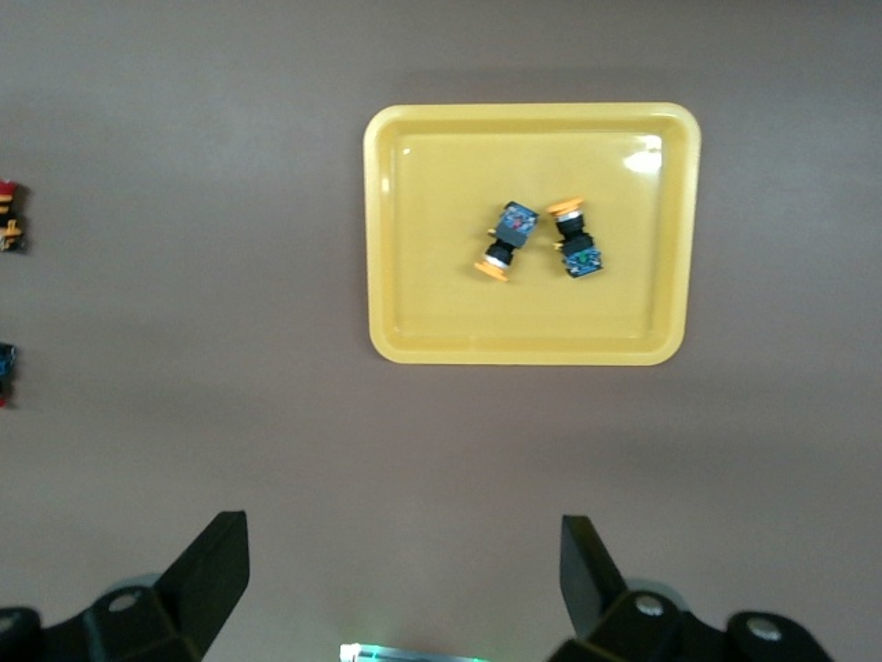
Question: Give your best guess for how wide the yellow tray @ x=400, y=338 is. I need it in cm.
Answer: Just about 33.6 centimeters.

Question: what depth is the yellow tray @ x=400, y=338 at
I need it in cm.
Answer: Close to 59.7 centimeters.

